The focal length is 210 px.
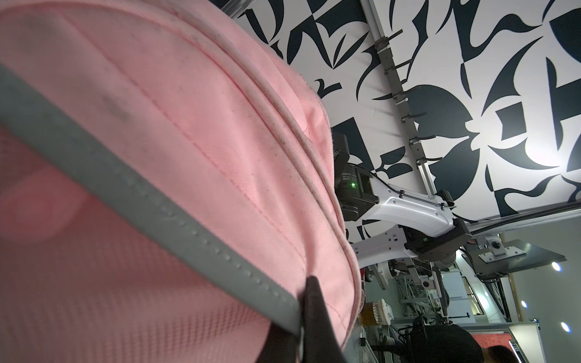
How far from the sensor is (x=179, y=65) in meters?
0.07

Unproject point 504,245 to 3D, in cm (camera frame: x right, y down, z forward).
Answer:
(76.5, 21.4, 70.8)

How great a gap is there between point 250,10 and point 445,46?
60.7 cm

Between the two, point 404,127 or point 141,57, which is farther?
point 404,127

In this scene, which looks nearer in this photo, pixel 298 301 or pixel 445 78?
pixel 298 301

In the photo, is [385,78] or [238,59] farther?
[385,78]

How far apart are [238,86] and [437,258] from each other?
1.428 ft

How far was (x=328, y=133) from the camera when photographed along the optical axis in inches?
5.96

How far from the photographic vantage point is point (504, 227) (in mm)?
687

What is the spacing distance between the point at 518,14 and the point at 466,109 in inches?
9.08

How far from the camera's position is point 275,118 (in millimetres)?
92

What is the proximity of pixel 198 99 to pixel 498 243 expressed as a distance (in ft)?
3.33

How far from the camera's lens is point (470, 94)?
57.9 cm

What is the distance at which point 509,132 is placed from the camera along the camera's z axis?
590mm

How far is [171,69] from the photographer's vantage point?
0.07 metres

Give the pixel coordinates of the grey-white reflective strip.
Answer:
(175, 201)

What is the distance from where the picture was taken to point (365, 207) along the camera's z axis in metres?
0.29

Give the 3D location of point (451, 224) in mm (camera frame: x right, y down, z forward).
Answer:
(274, 68, 340)
